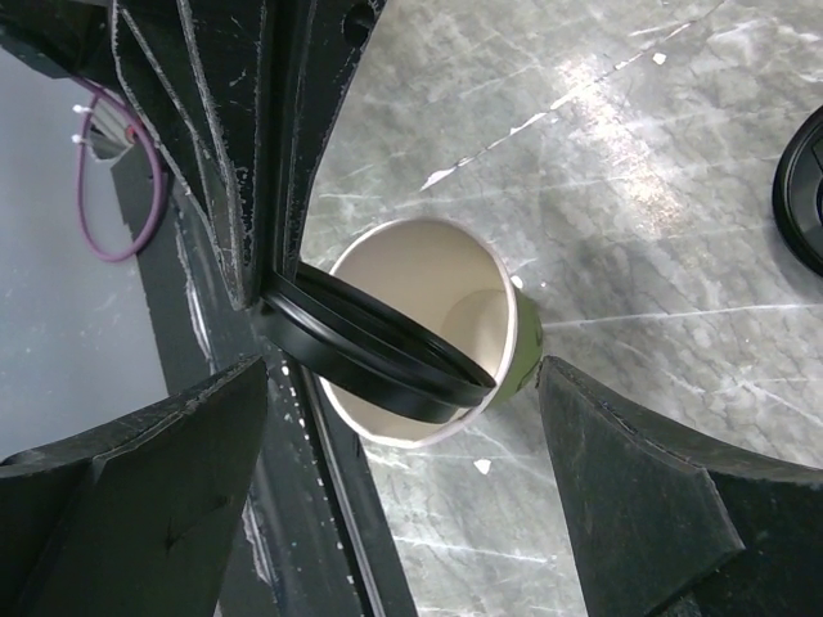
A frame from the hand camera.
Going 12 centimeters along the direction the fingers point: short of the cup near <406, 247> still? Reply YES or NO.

NO

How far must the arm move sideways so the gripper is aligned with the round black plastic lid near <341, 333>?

left 1.6 centimeters

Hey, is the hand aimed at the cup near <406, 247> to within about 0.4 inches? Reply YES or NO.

NO

